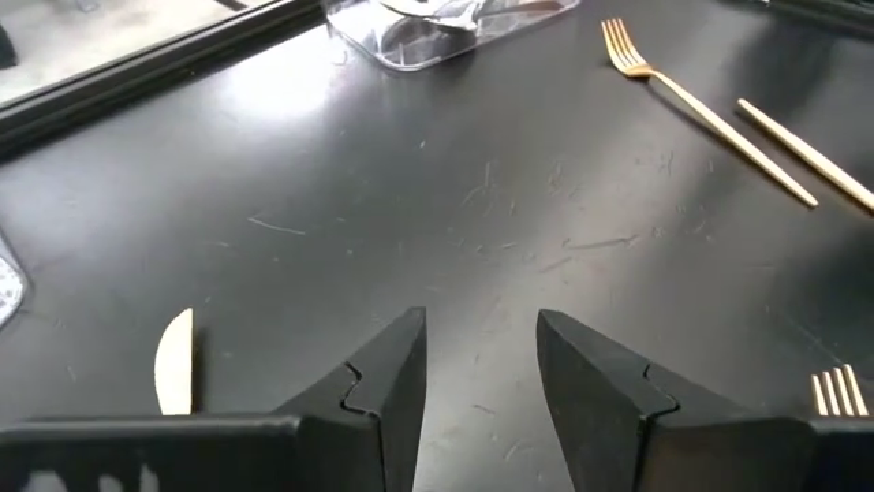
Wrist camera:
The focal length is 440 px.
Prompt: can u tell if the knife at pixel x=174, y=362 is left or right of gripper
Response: left

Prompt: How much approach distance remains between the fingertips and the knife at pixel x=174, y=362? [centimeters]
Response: about 7 cm

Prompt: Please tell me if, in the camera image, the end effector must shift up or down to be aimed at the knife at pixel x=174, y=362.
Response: down

